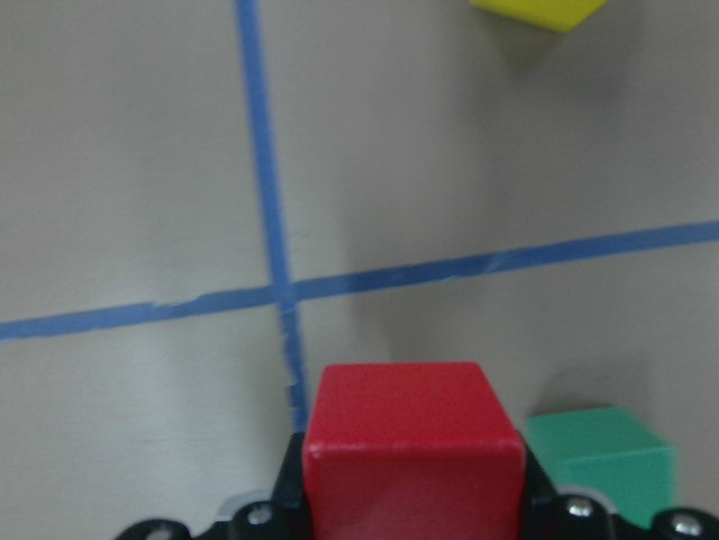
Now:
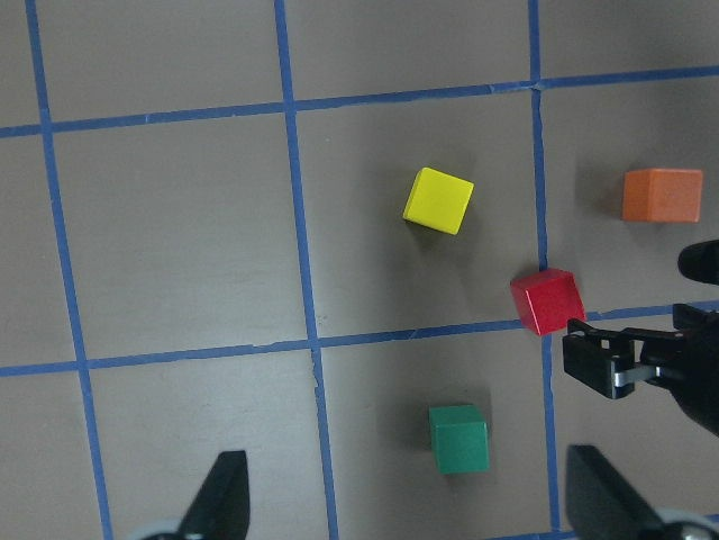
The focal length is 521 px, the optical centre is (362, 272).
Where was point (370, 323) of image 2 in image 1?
[403, 242]
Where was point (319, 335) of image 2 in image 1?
[296, 275]
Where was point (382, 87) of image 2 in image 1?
out of view
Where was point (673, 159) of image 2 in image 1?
out of view
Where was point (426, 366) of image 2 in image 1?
[521, 330]
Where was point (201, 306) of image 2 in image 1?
[36, 222]
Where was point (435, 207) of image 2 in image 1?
out of view
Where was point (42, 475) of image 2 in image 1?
out of view
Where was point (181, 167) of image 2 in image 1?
out of view
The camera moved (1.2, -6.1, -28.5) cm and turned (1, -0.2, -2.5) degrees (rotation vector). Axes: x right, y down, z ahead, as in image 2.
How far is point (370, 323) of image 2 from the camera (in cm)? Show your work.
Same point in image 1: (403, 242)
Lens distortion: small
Without the rotation = (403, 242) rotated by (-1, 0.2, 2.5) degrees = (406, 253)
Shift in y = 253 - 323 = -70 px
Pixels from centre = 253 - 272 = -19 px
Depth = (focal length * move down - pixels from centre * move ahead) / shift = (521 * (-6.1) - (-19) * (-28.5)) / (-70) = (-3178.1 - 541.5) / (-70) = -3719.6 / (-70) = 53.1 cm
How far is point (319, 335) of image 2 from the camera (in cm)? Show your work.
Same point in image 1: (296, 275)
Lens distortion: small
Without the rotation = (296, 275) rotated by (-1, 0.2, 2.5) degrees = (298, 281)
Shift in y = 281 - 335 = -54 px
Pixels from centre = 281 - 272 = 9 px
Depth = (focal length * move down - pixels from centre * move ahead) / shift = (521 * (-6.1) - 9 * (-28.5)) / (-54) = (-3178.1 - (-256.5)) / (-54) = -2921.6 / (-54) = 54.1 cm
